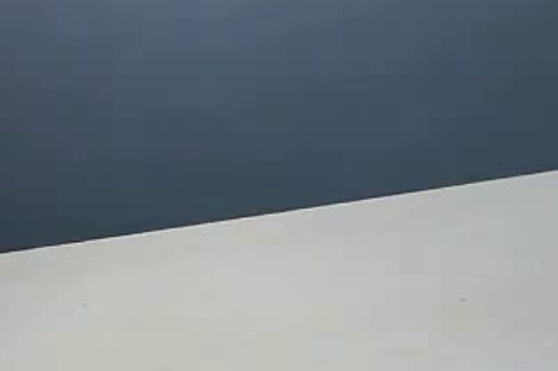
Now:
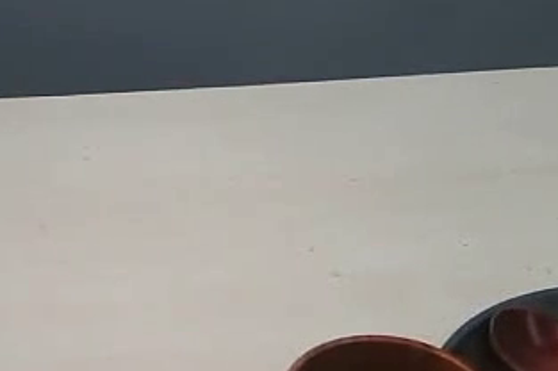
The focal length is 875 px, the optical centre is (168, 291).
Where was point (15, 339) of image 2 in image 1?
out of view
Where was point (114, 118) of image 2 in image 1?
[222, 250]
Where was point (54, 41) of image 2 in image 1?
[156, 166]
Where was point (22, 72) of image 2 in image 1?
[128, 196]
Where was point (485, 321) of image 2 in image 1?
out of view
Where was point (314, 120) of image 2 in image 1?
[416, 235]
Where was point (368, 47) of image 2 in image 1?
[463, 139]
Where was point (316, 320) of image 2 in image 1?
out of view
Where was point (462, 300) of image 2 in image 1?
out of view
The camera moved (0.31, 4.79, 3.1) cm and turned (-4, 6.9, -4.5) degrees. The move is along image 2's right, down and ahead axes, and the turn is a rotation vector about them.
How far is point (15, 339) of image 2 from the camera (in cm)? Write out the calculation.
Match in image 1: out of view, so can't triangulate
Depth ≈ 42.4 cm
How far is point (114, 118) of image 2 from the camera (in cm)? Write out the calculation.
Match in image 1: (222, 250)
Lens distortion: small
With the camera's turn undone = (222, 250) rotated by (4, -6.9, 4.5) degrees = (122, 189)
Parallax in y = 189 − 118 = 71 px
Pixels from centre = 189 − 291 = -102 px
Depth = (focal length × move down − pixels from centre × move ahead) / parallax = (875 × 4.79 − (-102) × 3.1) / 71 = (4191.25 − (-316.2)) / 71 = 4507.45 / 71 = 63.5 cm
